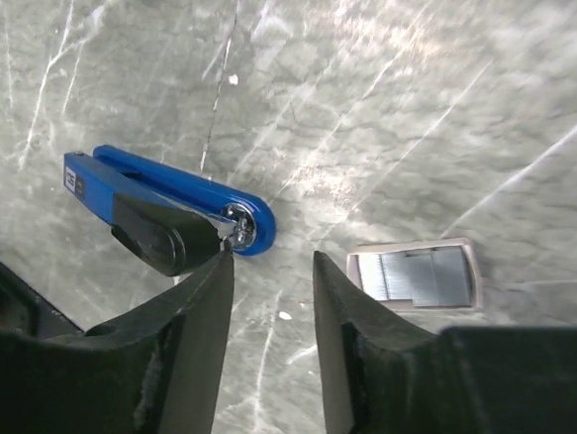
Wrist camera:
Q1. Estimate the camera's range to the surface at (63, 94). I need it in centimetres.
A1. Around 29.4 centimetres.

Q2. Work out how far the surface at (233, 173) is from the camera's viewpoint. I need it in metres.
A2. 0.235 metres.

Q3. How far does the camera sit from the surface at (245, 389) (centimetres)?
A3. I'd estimate 26.9 centimetres.

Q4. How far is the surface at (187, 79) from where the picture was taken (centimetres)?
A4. Close to 23.6 centimetres.

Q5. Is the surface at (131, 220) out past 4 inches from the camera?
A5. yes

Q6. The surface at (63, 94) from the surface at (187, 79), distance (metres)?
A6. About 0.126 metres, straight-line.

